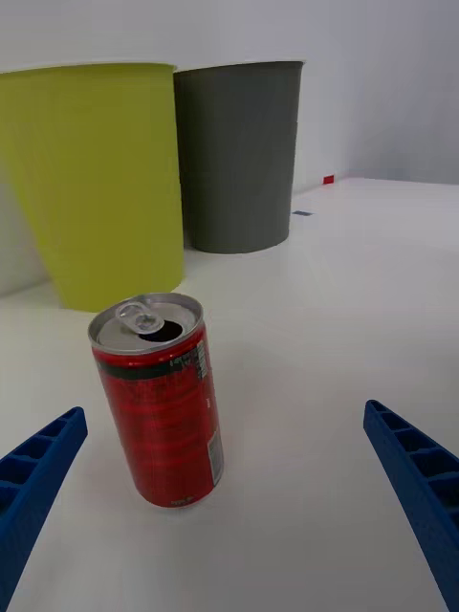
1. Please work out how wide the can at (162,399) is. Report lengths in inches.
1.9 in
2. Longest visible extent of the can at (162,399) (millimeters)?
110 mm
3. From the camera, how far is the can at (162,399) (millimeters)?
161 mm
